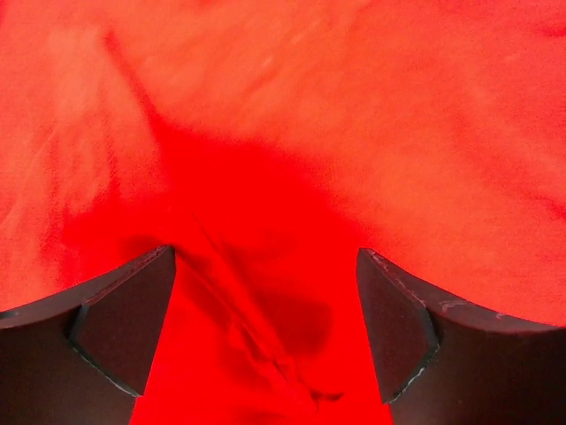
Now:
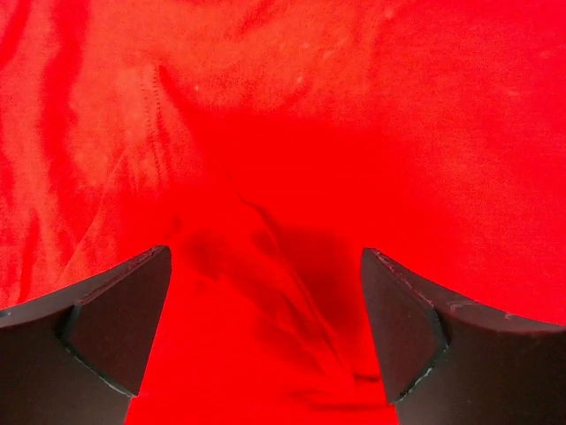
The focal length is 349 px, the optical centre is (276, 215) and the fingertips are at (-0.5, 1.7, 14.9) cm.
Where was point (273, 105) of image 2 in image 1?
[236, 91]
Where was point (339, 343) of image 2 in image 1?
[294, 365]
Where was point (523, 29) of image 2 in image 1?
[492, 30]
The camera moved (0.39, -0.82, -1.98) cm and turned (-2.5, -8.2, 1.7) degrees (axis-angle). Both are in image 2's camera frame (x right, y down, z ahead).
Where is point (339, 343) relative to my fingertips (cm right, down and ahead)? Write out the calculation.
In image 1: (294, 365)
Lens distortion: small
With the camera's turn undone = (294, 365) rotated by (2.5, 8.2, -1.7) degrees = (348, 349)
Shift in x = 348 - 339 = 9 px, too small to triangulate
Estimated depth ≈ 20.6 cm
Right of the camera = (x - centre x) * depth / focal length = (339 - 276) * 20.6 / 349 = 3.7 cm
Down from the camera = (y - centre y) * depth / focal length = (343 - 215) * 20.6 / 349 = 7.6 cm
From the fingertips = (right, down, depth) - fingertips = (3.7, 7.6, 20.6) - (-0.5, 1.7, 14.9) = (4.2, 5.9, 5.7) cm
Would the fingertips close on that exact spot? no
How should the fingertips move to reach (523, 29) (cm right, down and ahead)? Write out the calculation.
In image 1: (492, 30)
Lens distortion: small
With the camera's turn undone = (492, 30) rotated by (2.5, 8.2, -1.7) degrees = (569, -20)
Shift in y = -20 - 29 = -49 px
Pixels from centre = -20 - 215 = -235 px
Depth = (focal length * move down - pixels from centre * move ahead) / shift = (349 * (-0.82) - (-235) * (-1.98)) / (-49) = (-286.18 - 465.3) / (-49) = -751.48 / (-49) = 15.3 cm
Right of the camera ≈ 11.0 cm
Down from the camera ≈ -8.3 cm
From the fingertips = (right, down, depth) - fingertips = (11.0, -8.3, 15.3) - (-0.5, 1.7, 14.9) = (11.5, -10.0, 0.4) cm
Would the fingertips close on that exact spot? no
